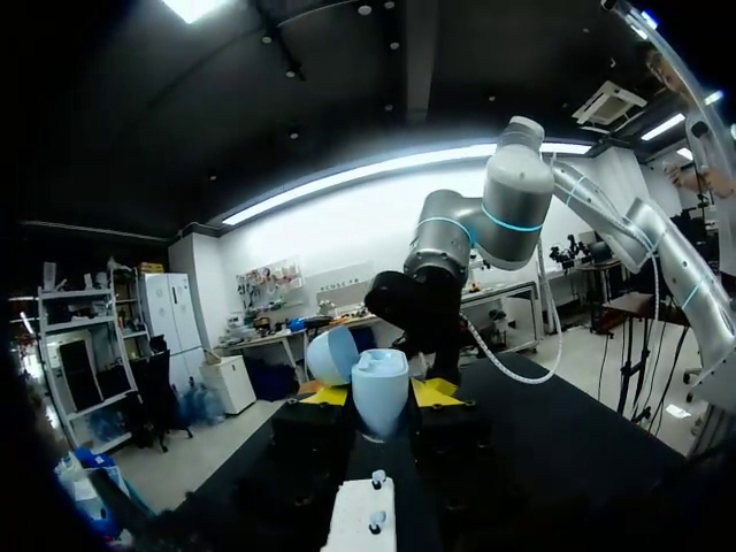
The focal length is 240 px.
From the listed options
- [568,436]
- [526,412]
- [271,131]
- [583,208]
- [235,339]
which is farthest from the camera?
[235,339]

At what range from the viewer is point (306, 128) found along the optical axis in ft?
8.509

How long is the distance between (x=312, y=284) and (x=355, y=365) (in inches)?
128.28

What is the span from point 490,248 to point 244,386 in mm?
2952

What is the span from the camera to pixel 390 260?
311.9 centimetres

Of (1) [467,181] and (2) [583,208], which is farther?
(1) [467,181]

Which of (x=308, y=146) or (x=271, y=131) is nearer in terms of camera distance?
(x=271, y=131)

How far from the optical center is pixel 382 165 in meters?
2.684

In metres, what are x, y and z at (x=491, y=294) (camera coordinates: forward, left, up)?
(2.112, -0.991, -0.051)

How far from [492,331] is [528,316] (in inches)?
23.98

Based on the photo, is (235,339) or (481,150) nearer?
(481,150)

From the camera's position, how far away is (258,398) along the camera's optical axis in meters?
2.585

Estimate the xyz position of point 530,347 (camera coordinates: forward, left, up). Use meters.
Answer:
(2.205, -1.552, -0.623)

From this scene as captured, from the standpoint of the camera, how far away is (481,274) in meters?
2.819

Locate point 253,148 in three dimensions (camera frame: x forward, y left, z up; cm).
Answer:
(258.8, 182.1, 194.8)

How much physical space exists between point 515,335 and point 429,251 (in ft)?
9.195

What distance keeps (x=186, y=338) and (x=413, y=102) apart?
4.160 meters

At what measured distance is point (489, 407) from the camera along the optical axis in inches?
15.32

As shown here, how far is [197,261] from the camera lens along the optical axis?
111.09 inches

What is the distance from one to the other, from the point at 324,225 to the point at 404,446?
322.4 cm

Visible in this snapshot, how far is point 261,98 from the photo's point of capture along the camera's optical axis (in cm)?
181.5

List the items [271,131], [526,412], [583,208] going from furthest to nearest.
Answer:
[271,131] → [583,208] → [526,412]

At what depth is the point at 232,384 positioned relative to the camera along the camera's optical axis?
7.072ft
